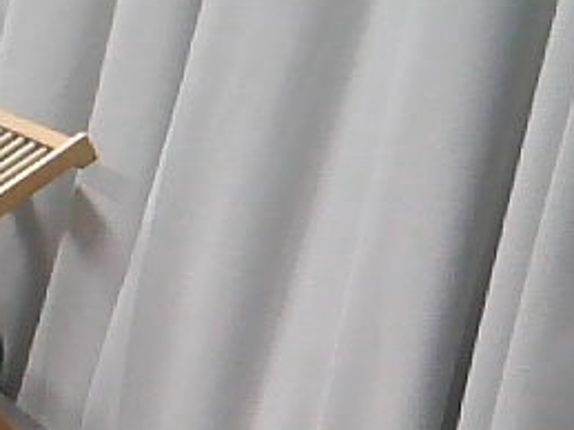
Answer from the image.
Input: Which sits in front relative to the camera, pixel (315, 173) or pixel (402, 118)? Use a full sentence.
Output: Looking at pixel (315, 173) and pixel (402, 118), what sits nearer the lens is pixel (402, 118).
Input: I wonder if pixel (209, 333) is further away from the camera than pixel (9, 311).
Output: no
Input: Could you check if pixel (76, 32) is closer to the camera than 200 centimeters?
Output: yes
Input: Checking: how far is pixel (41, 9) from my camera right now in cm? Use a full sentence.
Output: The picture puts pixel (41, 9) at a depth of 100.8 centimeters.
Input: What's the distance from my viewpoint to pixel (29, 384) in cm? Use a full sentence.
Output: From the viewpoint of this photo, pixel (29, 384) is 101.6 centimeters away.
